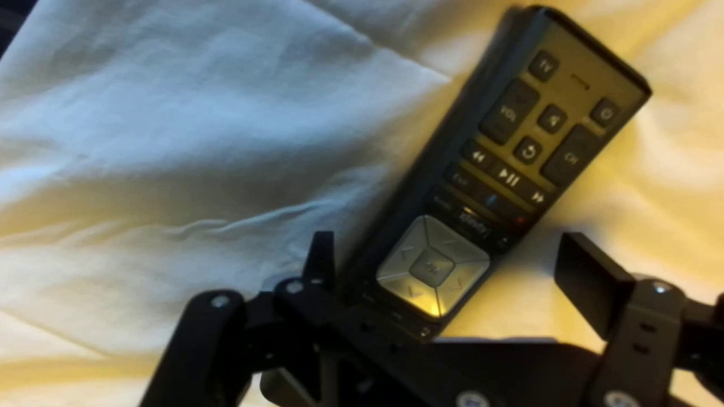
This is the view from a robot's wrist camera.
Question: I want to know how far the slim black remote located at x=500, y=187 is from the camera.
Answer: around 15.1 centimeters

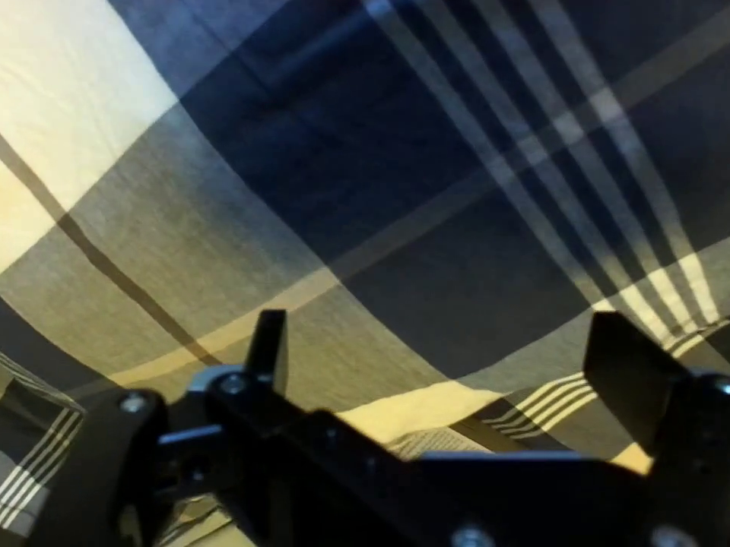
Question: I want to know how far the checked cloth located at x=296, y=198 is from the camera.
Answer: around 18.0 centimeters

